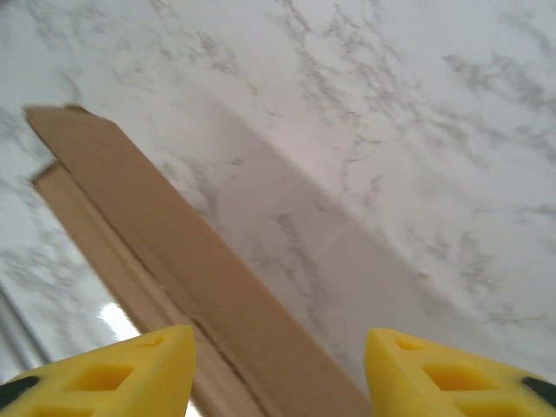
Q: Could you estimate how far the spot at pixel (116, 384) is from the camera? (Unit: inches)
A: 2.8 in
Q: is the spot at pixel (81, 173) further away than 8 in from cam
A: no
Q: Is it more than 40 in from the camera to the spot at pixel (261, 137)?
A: no
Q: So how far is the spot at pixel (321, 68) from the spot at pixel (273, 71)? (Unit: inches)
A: 2.3 in
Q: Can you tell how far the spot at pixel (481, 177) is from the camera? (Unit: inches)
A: 13.7 in
